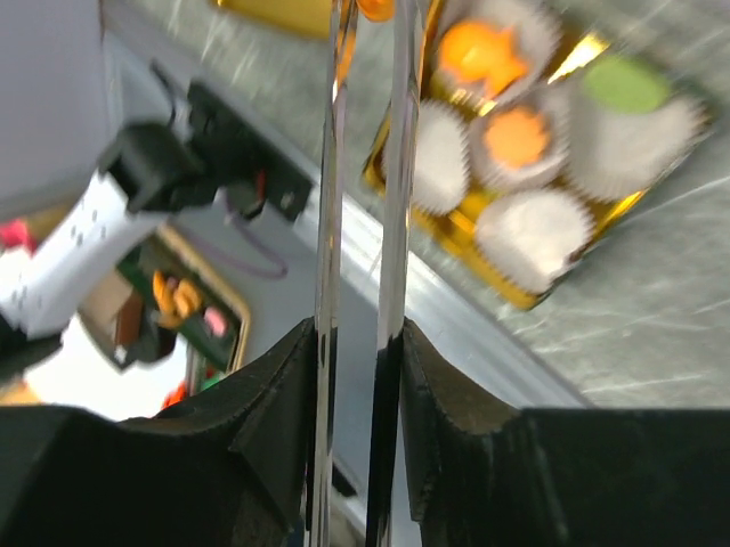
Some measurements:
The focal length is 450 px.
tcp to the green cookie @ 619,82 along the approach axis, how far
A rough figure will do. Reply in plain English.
0.16 m more.

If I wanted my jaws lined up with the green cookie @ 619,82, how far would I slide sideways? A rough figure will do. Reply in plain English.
Just about 0.14 m to the right.

